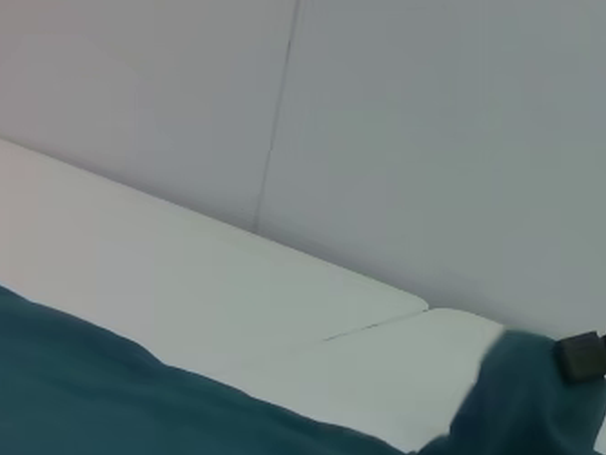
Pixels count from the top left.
Less than 500 millimeters between the lens and point column 258, row 251? Return a boolean. Answer: false
From where this photo was taken, how far away is point column 251, row 77? Answer: 1003 millimeters
Is the camera closer to point column 543, row 124 than to point column 196, row 71? Return a boolean. Answer: true
How far away does point column 269, row 133 sit from the point where this was shot? Answer: 1001 millimeters
Find the depth of point column 581, row 254. Answer: 862 millimeters
